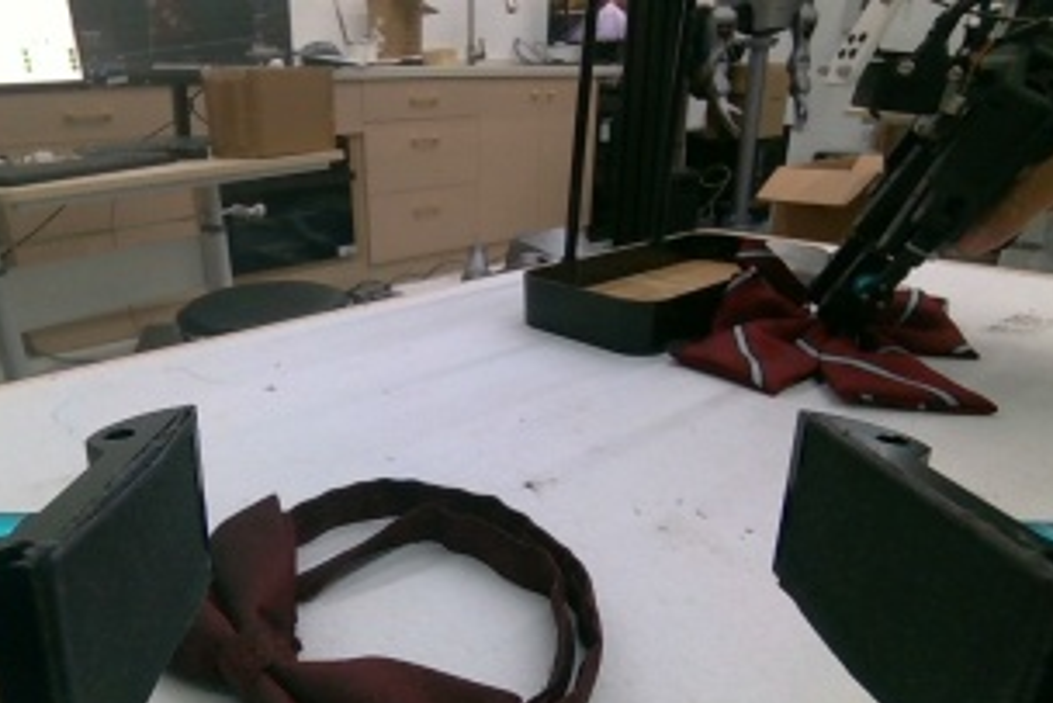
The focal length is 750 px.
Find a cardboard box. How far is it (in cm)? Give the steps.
Location: (268, 102)
Opposite edges: (209, 112), (334, 112)
Size in the image = 334 − 209 = 125 px
True size ≈ 27.3 cm
Depth = focal length × true size / size in the image = 750 × 27.3 / 125 = 163.8 cm
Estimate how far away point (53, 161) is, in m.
1.467
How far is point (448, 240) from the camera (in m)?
3.177
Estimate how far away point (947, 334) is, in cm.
39.1
